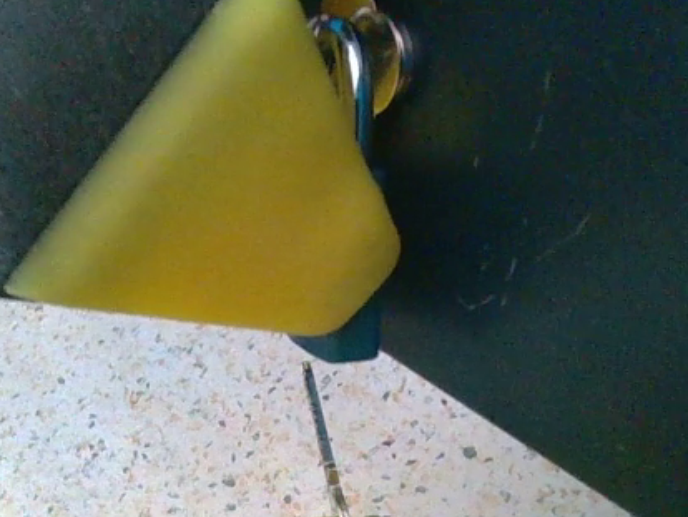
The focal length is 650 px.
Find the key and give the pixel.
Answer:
(323, 433)

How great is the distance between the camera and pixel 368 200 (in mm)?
69

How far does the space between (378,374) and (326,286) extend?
0.128 meters

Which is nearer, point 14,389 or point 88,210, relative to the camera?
point 88,210

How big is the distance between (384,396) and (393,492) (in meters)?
0.030

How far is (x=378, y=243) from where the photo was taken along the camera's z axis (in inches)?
2.92

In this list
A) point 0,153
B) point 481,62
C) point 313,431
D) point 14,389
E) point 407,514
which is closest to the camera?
point 0,153

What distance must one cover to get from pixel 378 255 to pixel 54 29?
4.0 cm

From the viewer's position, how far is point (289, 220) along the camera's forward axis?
63 millimetres

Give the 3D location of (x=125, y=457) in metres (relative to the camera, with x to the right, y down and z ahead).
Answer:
(-0.071, 0.065, 0.205)

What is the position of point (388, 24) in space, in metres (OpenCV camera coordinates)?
(0.006, -0.029, 0.085)

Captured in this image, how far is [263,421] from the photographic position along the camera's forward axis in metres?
0.197

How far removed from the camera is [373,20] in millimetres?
84

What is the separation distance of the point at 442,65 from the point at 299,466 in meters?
0.133

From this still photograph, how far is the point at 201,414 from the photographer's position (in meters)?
0.207

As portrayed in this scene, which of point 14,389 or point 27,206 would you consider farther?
point 14,389

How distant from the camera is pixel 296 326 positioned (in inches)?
2.84

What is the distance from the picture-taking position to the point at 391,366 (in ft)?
0.641
